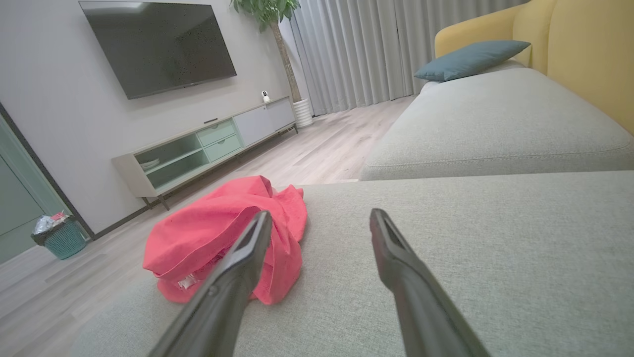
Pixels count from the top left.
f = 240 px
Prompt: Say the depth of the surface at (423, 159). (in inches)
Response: 22.5 inches

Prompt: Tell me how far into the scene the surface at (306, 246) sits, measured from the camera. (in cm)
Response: 32.4 centimetres

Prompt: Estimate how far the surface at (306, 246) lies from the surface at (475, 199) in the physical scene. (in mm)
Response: 226 millimetres

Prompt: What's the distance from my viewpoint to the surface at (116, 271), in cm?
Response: 128.3 centimetres

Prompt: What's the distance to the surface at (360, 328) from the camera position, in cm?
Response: 20.3 centimetres

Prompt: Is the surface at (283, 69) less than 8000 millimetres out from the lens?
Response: yep

